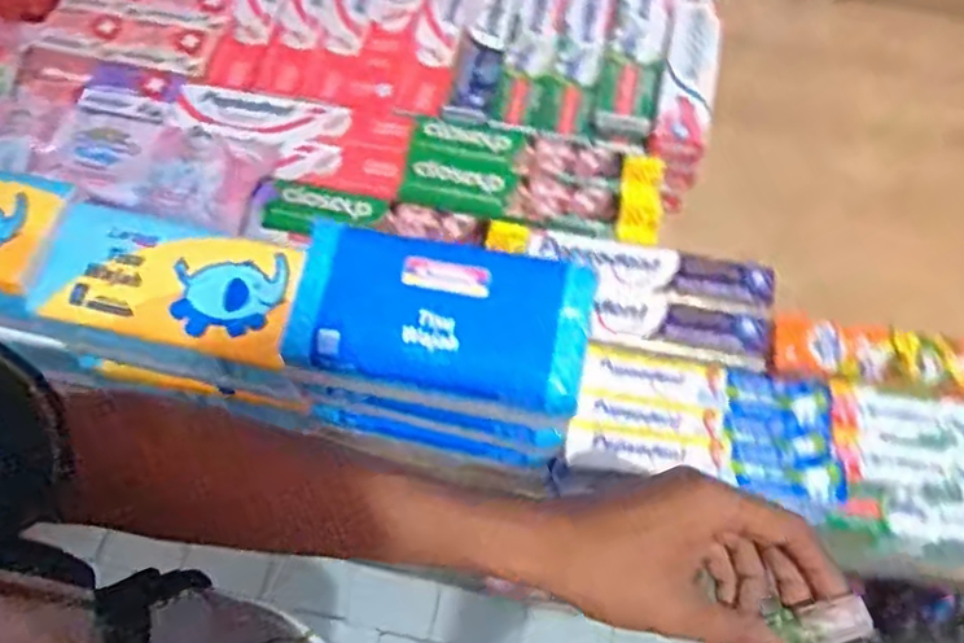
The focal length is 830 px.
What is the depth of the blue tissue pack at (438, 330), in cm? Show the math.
Endpoints: (295, 295), (587, 346)
Physical size ≈ 19.1 cm
Size in pixels = √((587 − 295)² + (346 − 295)²) = 296 px
Depth = focal length × physical size ÷ size in pixels = 830 × 19.1 ÷ 296 = 53.6 cm
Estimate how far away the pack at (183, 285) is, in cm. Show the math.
Endpoints: (44, 256), (290, 310)
Physical size ≈ 17.4 cm
Size in pixels = √((290 − 44)² + (310 − 256)²) = 252 px
Depth = focal length × physical size ÷ size in pixels = 830 × 17.4 ÷ 252 = 57.3 cm
